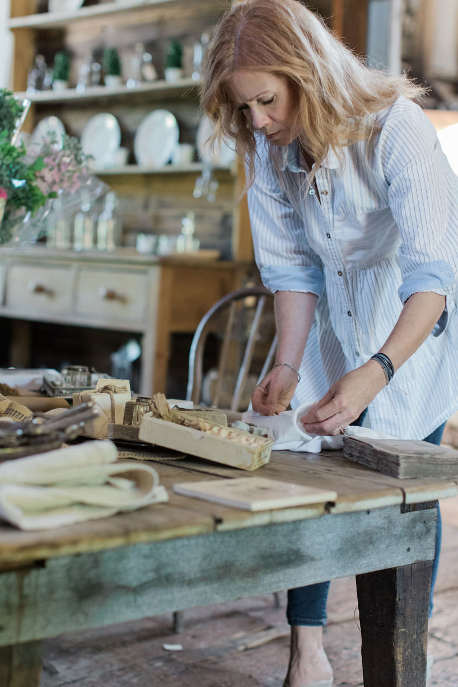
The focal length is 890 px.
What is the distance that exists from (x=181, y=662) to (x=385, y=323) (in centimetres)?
87

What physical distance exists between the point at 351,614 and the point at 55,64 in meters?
3.33

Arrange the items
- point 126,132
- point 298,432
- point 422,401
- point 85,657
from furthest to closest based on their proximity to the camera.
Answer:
point 126,132 → point 85,657 → point 422,401 → point 298,432

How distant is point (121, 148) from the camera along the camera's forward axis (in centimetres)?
431

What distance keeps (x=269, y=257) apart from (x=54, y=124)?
3.27 meters

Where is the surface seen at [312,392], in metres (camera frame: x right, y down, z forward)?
(0.16, 0.09, 1.70)

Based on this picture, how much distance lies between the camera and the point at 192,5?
4.02m

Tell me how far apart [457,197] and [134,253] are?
7.93ft

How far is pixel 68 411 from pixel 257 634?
46.9 inches

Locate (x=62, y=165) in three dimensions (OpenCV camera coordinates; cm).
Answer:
(-36, -39, 195)

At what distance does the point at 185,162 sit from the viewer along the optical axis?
3938 mm

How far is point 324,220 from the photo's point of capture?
1521 mm

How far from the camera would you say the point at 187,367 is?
4129 millimetres

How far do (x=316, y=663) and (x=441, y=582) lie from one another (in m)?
1.04

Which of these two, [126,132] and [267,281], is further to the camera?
[126,132]

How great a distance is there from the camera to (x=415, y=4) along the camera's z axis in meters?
6.34

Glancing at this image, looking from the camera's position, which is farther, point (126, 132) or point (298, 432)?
point (126, 132)

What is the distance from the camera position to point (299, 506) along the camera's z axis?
923 millimetres

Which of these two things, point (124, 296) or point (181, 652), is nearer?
point (181, 652)

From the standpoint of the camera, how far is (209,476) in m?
1.06

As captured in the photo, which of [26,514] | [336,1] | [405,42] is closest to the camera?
[26,514]

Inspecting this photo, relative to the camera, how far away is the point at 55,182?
1948 mm

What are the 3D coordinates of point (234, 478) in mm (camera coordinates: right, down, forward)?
(7, 155, 1015)
